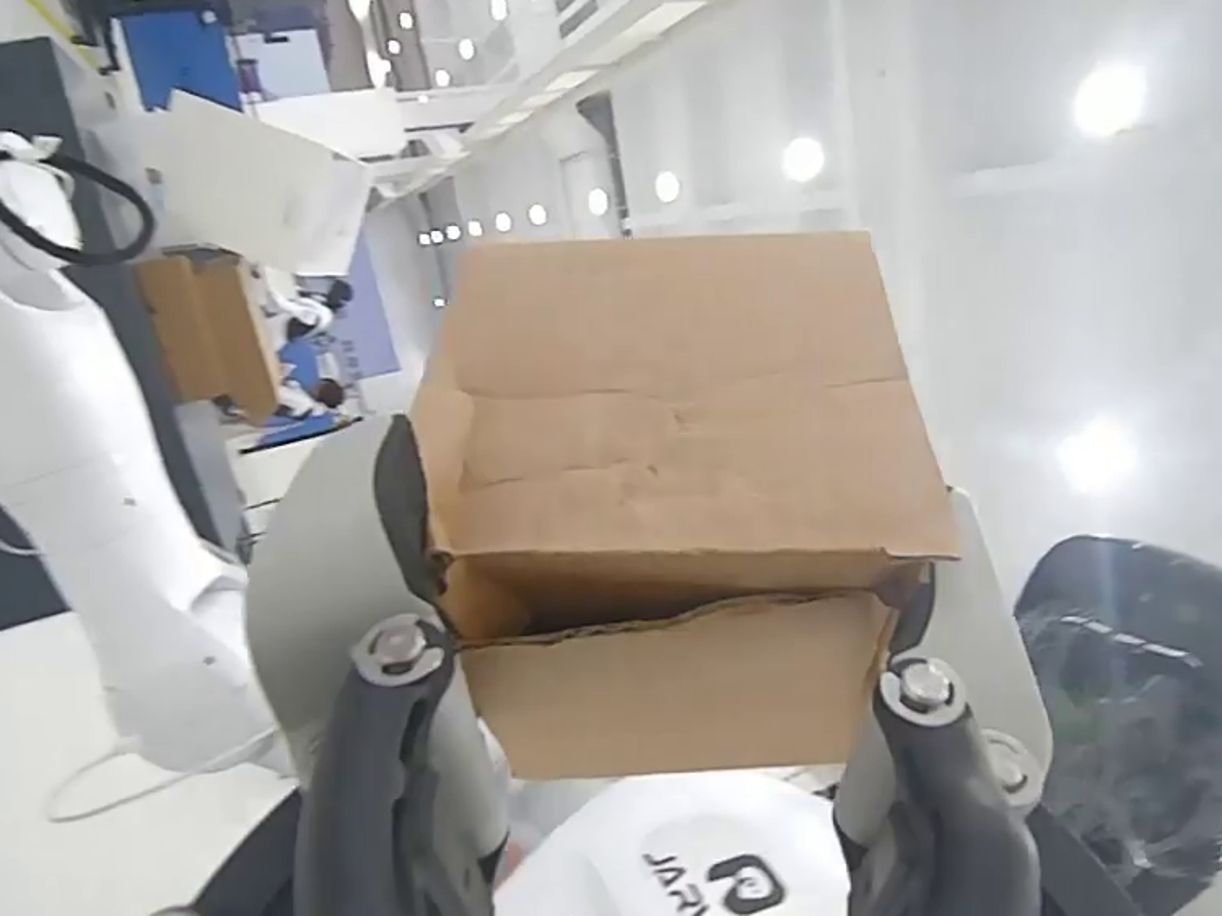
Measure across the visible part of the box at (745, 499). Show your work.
True span ≈ 7.3 cm
Opposite edges: (430, 517), (945, 488)
Span in the image = √((945 - 430)² + (517 - 488)²) = 516 px
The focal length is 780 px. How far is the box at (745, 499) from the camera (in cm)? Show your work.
Depth = focal length · true span / span in the image = 780 · 7.3 / 516 = 11.0 cm
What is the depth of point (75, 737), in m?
2.551
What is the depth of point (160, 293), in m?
1.108
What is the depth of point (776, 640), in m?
0.114
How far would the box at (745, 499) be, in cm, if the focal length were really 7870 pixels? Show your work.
Depth = focal length · true span / span in the image = 7870 · 7.3 / 516 = 111.3 cm
